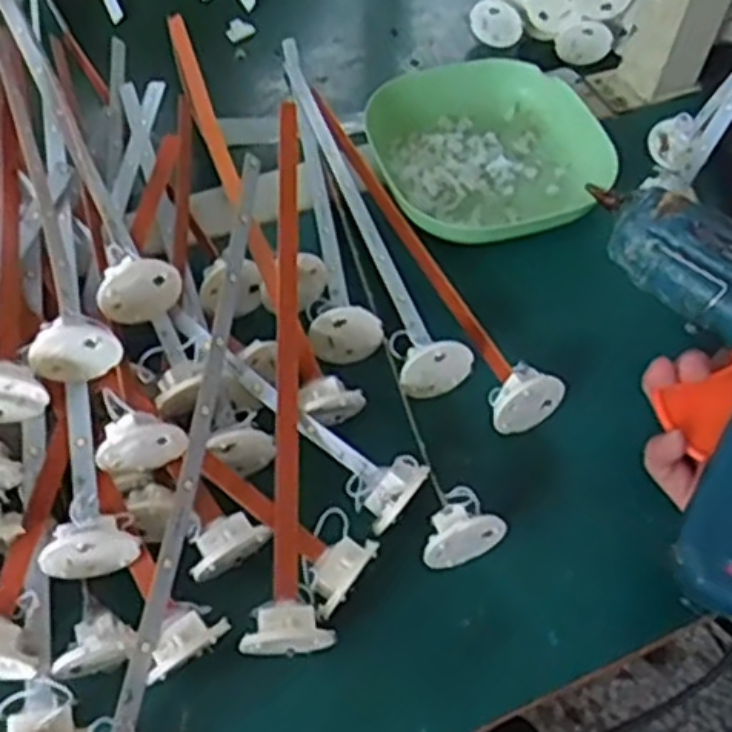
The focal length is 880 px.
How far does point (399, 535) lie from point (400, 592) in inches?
0.99

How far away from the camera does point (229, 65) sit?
634 mm

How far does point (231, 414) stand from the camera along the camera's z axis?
0.439m

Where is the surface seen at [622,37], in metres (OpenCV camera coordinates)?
(0.188, -0.242, 0.642)

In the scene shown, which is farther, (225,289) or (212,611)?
(225,289)

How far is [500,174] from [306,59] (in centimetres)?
18.6

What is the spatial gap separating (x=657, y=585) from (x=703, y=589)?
1.98 inches

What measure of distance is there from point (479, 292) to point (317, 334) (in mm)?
108

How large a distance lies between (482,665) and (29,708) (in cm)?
18.8

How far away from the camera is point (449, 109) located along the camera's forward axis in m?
0.583

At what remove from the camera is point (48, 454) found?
1.299 feet

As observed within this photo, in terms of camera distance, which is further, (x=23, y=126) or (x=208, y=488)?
(x=23, y=126)

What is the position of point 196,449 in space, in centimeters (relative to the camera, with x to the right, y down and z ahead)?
(-7.5, 3.7, 38.9)

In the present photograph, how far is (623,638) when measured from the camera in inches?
16.00

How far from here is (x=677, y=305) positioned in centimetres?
43.4

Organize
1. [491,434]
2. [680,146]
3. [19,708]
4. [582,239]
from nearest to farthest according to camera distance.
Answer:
1. [19,708]
2. [491,434]
3. [582,239]
4. [680,146]

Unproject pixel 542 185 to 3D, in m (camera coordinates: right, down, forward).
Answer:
(0.112, -0.115, 0.560)

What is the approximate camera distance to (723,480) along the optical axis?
0.388m

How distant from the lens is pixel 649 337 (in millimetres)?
500

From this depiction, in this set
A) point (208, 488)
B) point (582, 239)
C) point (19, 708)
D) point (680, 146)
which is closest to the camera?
point (19, 708)

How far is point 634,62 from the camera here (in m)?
0.617

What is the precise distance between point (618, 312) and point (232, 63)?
0.332 m

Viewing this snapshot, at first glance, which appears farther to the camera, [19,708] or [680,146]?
[680,146]
